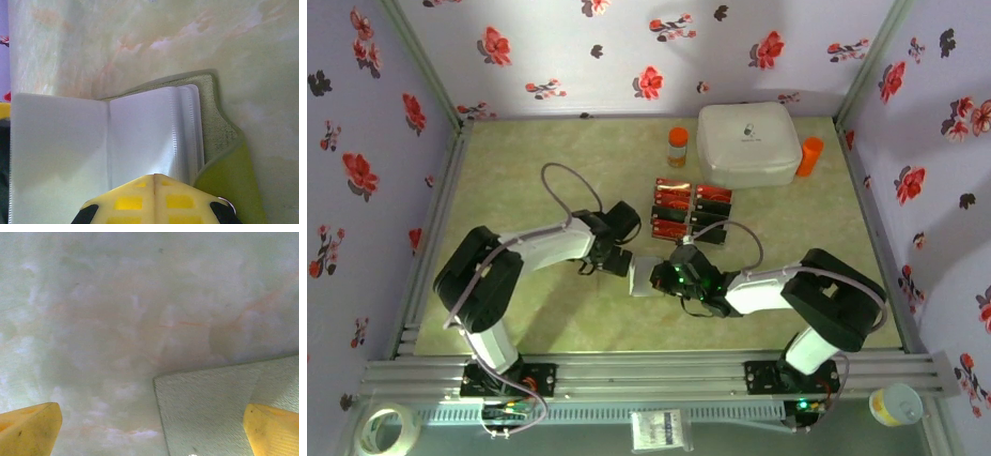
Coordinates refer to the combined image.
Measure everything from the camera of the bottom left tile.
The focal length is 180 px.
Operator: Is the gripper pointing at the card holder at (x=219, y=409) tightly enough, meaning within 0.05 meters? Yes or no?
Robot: Yes.
